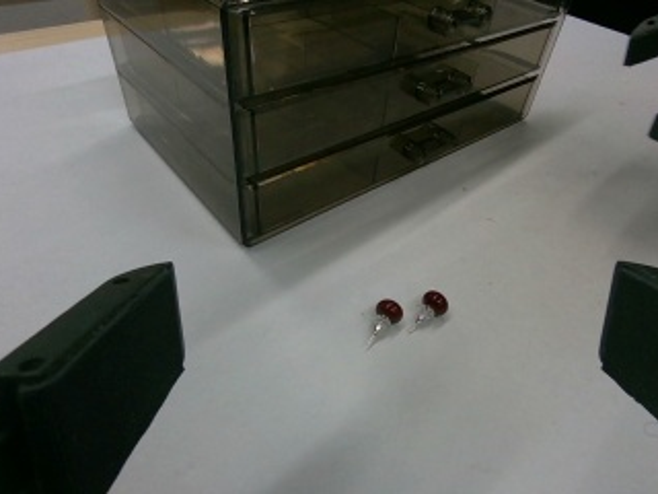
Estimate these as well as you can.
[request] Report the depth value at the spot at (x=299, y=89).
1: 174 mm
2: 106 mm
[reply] 1
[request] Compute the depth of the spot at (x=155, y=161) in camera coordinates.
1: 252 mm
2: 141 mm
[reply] 1
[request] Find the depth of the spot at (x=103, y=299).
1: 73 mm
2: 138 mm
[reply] 1
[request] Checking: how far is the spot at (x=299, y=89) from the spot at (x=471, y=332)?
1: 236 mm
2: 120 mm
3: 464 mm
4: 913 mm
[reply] 2
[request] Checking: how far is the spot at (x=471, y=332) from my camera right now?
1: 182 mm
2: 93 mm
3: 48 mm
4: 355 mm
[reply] 1
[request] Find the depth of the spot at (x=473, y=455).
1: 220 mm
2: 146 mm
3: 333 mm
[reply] 2
